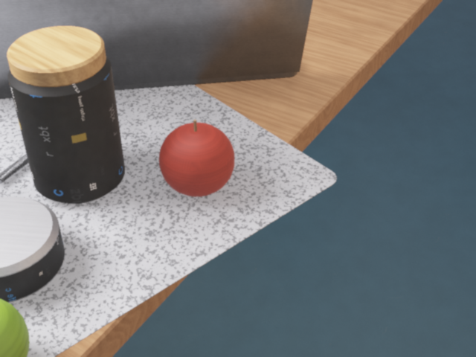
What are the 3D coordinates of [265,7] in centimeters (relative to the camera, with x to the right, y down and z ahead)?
(2.5, -15.9, 64.1)

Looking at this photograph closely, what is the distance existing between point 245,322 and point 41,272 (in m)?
0.88

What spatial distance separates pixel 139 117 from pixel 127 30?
86 millimetres

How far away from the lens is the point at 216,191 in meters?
0.57

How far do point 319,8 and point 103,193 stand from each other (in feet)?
1.40

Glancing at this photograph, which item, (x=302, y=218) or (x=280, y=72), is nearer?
(x=280, y=72)

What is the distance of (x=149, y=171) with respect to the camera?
60.9cm

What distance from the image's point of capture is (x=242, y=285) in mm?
1397

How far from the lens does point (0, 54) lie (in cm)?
64.8

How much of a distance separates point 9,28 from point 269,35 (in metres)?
0.24

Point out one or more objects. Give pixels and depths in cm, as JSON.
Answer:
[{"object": "laptop", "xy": [173, 37], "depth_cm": 65.9}, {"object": "bolt", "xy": [13, 168], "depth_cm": 59.9}]

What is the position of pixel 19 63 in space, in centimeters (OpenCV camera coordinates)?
(-15.8, -8.3, 50.0)

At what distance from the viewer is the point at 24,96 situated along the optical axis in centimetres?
50.9

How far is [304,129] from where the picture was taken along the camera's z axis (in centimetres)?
66.3

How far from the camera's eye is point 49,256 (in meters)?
0.49

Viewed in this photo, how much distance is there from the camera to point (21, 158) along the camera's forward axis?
0.61 m

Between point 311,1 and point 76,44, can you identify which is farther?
point 311,1

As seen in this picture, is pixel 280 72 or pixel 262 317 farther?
pixel 262 317
